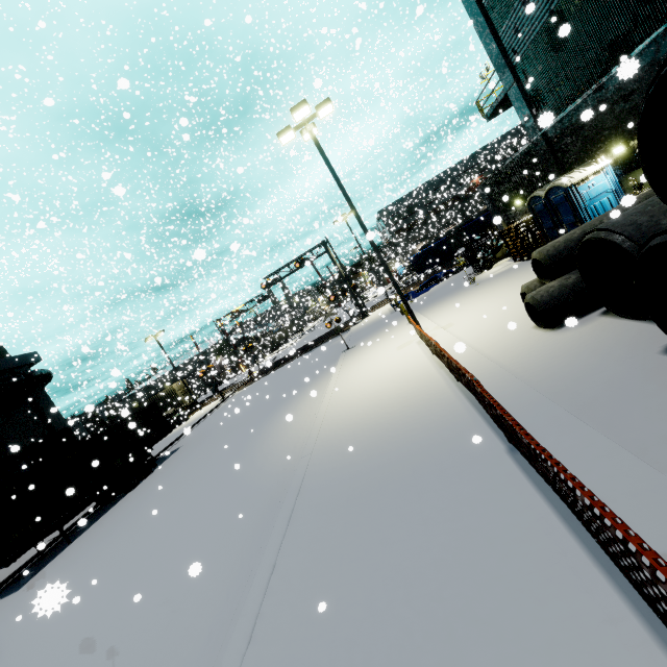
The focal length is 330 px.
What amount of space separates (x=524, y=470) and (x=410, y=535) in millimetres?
1698

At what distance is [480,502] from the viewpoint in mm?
4184

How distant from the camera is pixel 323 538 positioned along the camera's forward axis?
5199mm

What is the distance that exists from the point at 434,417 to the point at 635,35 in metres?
12.4

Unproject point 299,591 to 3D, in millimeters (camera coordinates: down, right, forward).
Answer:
(3447, -453, 4457)

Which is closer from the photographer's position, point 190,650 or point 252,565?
point 190,650

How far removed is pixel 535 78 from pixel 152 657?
21.0 meters

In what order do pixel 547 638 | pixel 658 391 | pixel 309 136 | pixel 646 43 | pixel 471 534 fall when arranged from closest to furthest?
pixel 547 638 → pixel 471 534 → pixel 658 391 → pixel 646 43 → pixel 309 136

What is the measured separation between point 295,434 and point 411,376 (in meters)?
4.70

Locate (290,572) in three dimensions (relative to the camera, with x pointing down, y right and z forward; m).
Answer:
(3.51, -0.64, 4.90)

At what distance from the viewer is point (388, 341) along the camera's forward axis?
16.8m

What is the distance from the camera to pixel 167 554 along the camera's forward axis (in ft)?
27.4

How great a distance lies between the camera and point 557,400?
5500 millimetres

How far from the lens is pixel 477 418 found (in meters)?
5.98

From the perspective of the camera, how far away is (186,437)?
26.0 m

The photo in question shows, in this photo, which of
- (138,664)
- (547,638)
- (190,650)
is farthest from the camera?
(138,664)

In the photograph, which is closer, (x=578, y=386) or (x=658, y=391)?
(x=658, y=391)

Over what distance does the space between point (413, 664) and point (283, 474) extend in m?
6.51

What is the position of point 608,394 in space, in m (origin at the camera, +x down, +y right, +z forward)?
(0.91, 4.11, 4.99)

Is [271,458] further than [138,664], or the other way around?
[271,458]

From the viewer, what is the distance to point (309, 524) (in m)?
5.76

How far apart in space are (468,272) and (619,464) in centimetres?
2367

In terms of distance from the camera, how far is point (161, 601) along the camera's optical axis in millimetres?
6547
